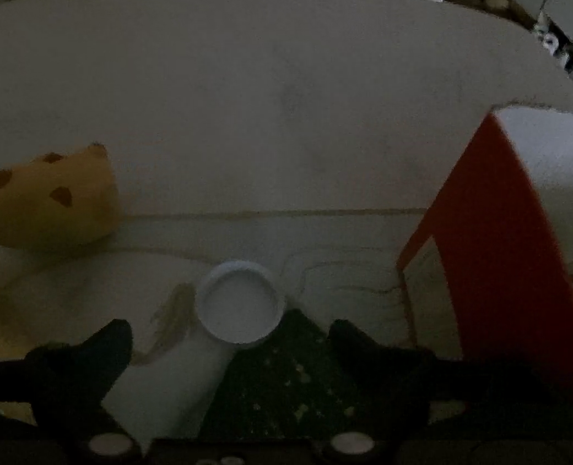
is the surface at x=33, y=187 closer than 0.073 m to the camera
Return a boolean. False
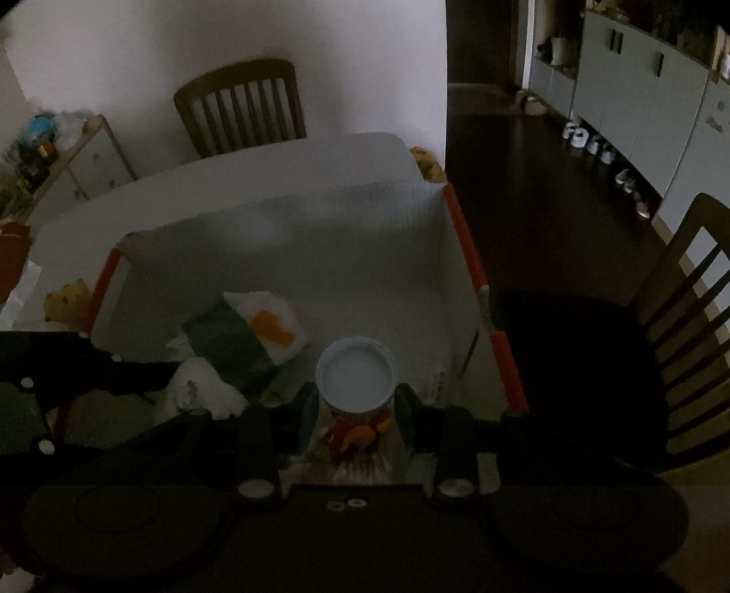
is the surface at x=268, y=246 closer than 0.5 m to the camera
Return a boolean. True
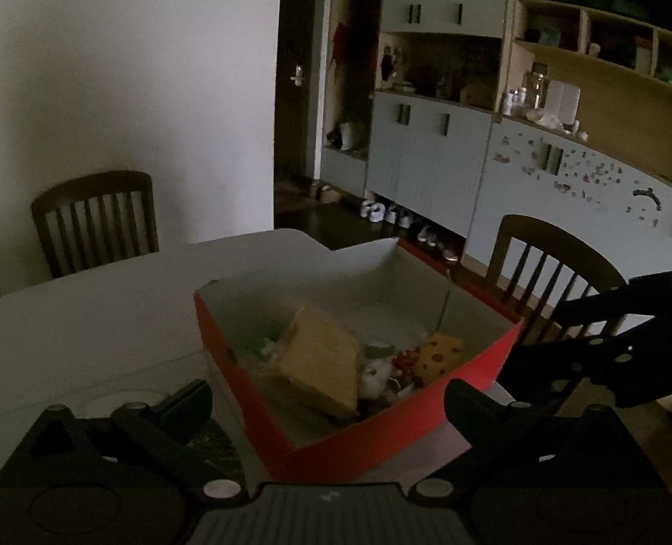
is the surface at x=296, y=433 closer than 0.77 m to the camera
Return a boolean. True
